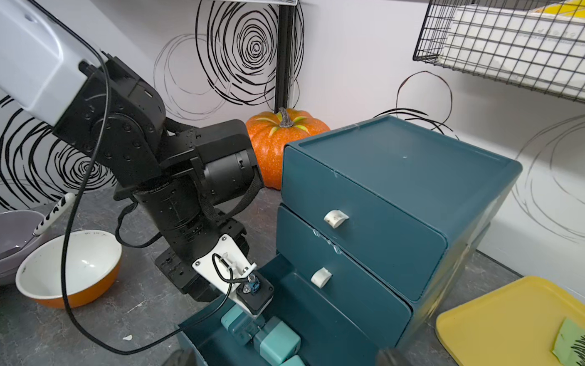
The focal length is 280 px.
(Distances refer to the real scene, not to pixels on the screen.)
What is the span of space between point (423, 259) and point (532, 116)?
0.43 m

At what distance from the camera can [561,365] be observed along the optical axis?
364 mm

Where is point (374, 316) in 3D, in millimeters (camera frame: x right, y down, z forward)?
(82, 126, 274)

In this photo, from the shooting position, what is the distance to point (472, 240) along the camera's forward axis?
0.957ft

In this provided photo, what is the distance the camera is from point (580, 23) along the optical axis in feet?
0.97

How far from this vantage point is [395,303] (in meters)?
0.25

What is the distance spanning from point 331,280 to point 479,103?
0.45 m

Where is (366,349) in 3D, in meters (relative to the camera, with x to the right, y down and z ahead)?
(0.096, 0.203, 0.351)

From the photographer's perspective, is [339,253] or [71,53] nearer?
[71,53]

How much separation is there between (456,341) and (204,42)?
0.75m

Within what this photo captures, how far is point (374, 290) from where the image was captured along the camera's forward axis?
0.872ft

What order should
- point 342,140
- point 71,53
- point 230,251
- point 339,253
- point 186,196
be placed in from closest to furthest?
point 71,53
point 186,196
point 339,253
point 230,251
point 342,140

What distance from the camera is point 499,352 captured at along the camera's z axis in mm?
369

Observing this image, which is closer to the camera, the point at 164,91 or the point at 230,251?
the point at 230,251

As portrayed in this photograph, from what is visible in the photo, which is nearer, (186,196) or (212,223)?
(186,196)

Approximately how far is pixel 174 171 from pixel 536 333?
52.8cm

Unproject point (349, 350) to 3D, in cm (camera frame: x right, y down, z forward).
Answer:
(7.4, 20.3, 34.9)

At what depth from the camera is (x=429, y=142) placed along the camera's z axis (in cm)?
35.9

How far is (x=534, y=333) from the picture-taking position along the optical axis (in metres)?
0.40

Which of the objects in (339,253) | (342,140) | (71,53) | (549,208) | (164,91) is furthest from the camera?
(164,91)

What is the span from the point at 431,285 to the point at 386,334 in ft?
0.24

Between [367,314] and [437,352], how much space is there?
6.63 inches

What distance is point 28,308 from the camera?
356 mm
